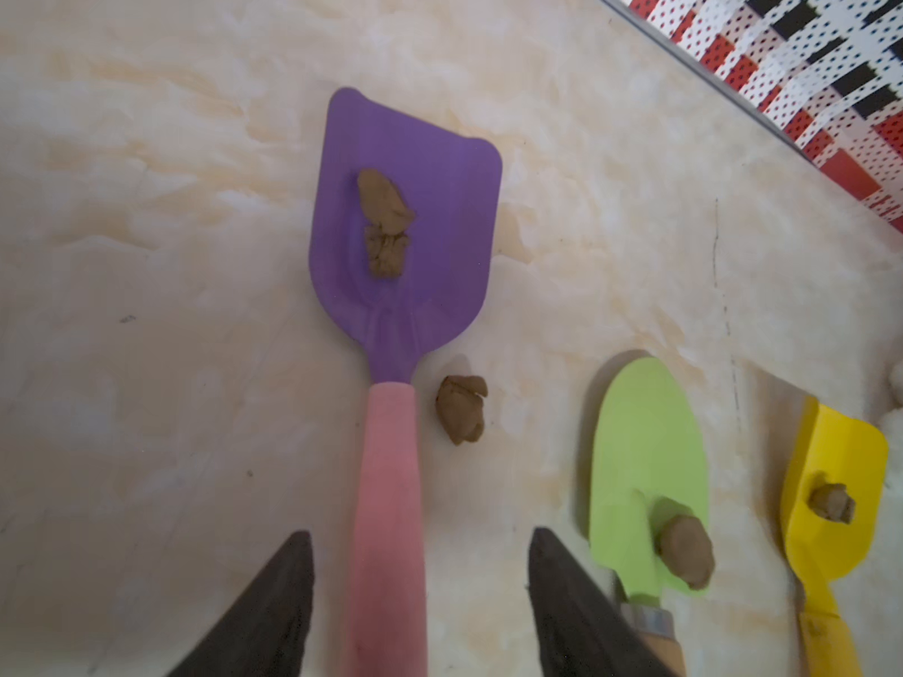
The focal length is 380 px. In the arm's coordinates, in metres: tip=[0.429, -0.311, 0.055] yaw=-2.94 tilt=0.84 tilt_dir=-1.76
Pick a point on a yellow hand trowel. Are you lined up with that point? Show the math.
Yellow hand trowel: pixel (840, 452)
Where the gripper would land if lowered vertically: (393, 535)
Error right in the image ≈ 0.269 m
Error up in the image ≈ 0.023 m
Image right, in the arm's axes = (cos(yaw), sin(yaw)) = (cos(-2.94), sin(-2.94)) = (-0.980, -0.200)
Image up, in the arm's axes = (-sin(yaw), cos(yaw)) = (0.200, -0.980)
Move = error right × image right + error up × image up = 0.269 × (-0.980, -0.200) + 0.023 × (0.200, -0.980) = (-0.259, -0.076) m
New position = tip + move = (0.429, -0.311) + (-0.259, -0.076) = (0.170, -0.387) m
Length of the move = √((-0.259)² + (-0.076)²) = 0.270 m
Lined up (within 0.02 m)? 0.270 ≥ 0.02, so no
